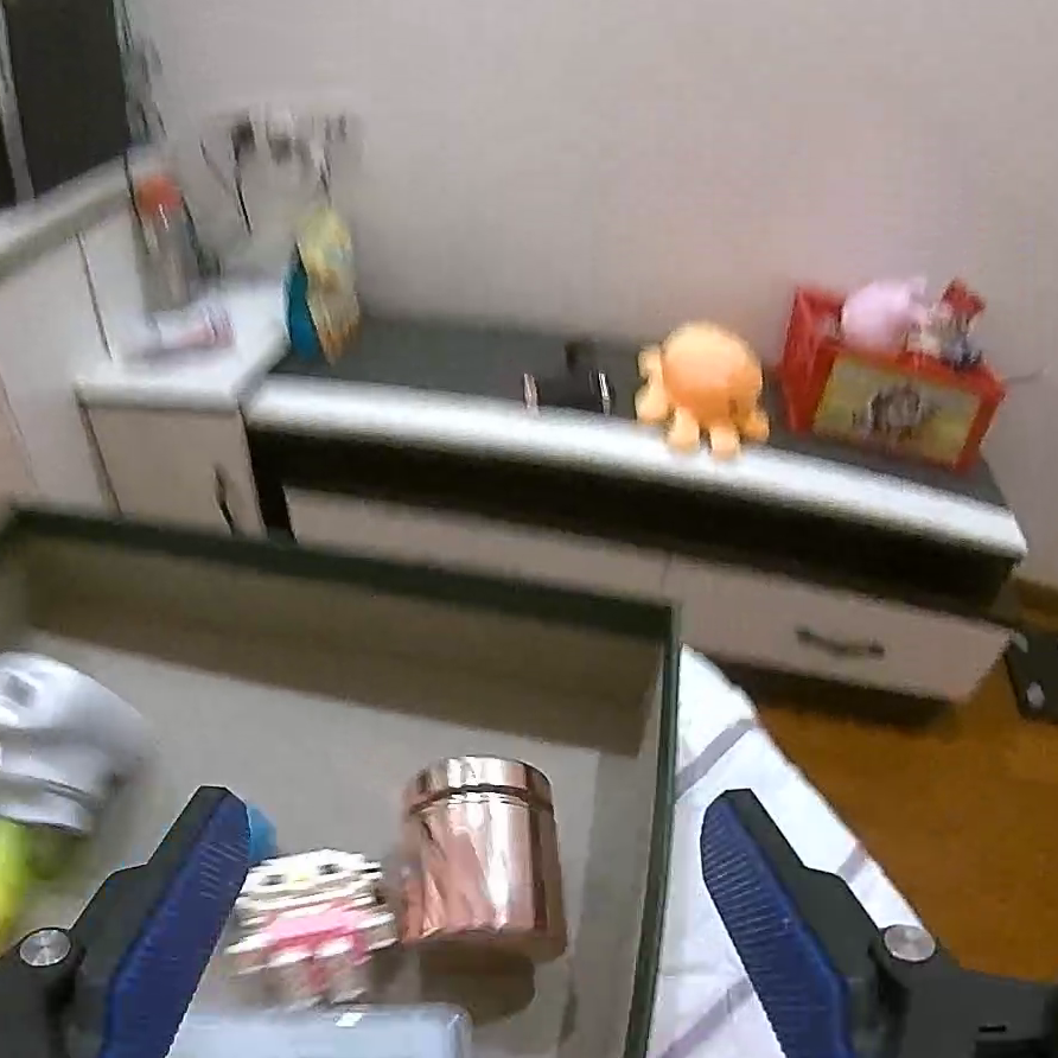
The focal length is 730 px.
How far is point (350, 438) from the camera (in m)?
1.002
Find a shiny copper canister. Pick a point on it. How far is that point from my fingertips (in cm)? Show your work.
Where the fingertips would meet: pixel (476, 812), depth: about 12.9 cm
Shiny copper canister: pixel (482, 883), depth: about 18.4 cm
Forward = object depth - fingertip depth = 18.4 - 12.9 = 5.5 cm
Right of the fingertips: about 0.2 cm
Down from the fingertips: about 3.5 cm
Total distance = sqrt(forward^2 + right^2 + down^2) = sqrt(5.5^2 + 0.2^2 + 3.5^2) = 6.5 cm
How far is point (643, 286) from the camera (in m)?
1.107
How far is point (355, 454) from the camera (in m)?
1.062
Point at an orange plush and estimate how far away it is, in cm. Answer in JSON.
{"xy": [699, 378], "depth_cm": 91.1}
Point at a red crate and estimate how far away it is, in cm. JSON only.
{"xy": [910, 406], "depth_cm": 92.0}
